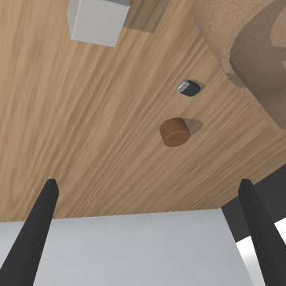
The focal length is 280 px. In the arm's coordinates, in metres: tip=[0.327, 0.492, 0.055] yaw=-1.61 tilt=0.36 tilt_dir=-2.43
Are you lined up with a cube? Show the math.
Cube: at (96, 13)
Where the gripper would land: (98, 13)
Offset right in the picture ≈ -0.001 m
Offset up in the picture ≈ 0.000 m
Picture right, in the arm's axes = (cos(yaw), sin(yaw)) = (cos(-1.61), sin(-1.61)) = (-0.039, -0.999)
Picture up, in the arm's axes = (-sin(yaw), cos(yaw)) = (0.999, -0.039)
Move = offset right × picture right + offset up × picture up = -0.001 × (-0.039, -0.999) + 0.000 × (0.999, -0.039) = (0.000, 0.001) m
Goal = tip + move = (0.327, 0.492) + (0.000, 0.001) = (0.327, 0.493) m
Length of the move = √(0.000² + 0.001²) = 0.001 m
Lined up (within 0.02 m)? 0.001 < 0.02, so yes
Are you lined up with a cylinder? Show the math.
Cylinder: at (174, 132)
Where the gripper would land: (98, 13)
Offset right in the picture ≈ 0.078 m
Offset up in the picture ≈ -0.195 m
Picture right, in the arm's axes = (cos(yaw), sin(yaw)) = (cos(-1.61), sin(-1.61)) = (-0.039, -0.999)
Picture up, in the arm's axes = (-sin(yaw), cos(yaw)) = (0.999, -0.039)
Move = offset right × picture right + offset up × picture up = 0.078 × (-0.039, -0.999) + (-0.195) × (0.999, -0.039) = (-0.198, -0.070) m
Goal = tip + move = (0.327, 0.492) + (-0.198, -0.070) = (0.129, 0.422) m
Length of the move = √((-0.198)² + (-0.070)²) = 0.210 m
Lined up (within 0.02 m)? 0.210 ≥ 0.02, so no
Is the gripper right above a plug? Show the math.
Plug: at (189, 88)
Where the gripper would land: (98, 13)
Offset right in the picture ≈ 0.095 m
Offset up in the picture ≈ -0.129 m
Picture right, in the arm's axes = (cos(yaw), sin(yaw)) = (cos(-1.61), sin(-1.61)) = (-0.039, -0.999)
Picture up, in the arm's axes = (-sin(yaw), cos(yaw)) = (0.999, -0.039)
Move = offset right × picture right + offset up × picture up = 0.095 × (-0.039, -0.999) + (-0.129) × (0.999, -0.039) = (-0.133, -0.090) m
Goal = tip + move = (0.327, 0.492) + (-0.133, -0.090) = (0.194, 0.402) m
Length of the move = √((-0.133)² + (-0.090)²) = 0.161 m
Lined up (within 0.02 m)? 0.161 ≥ 0.02, so no
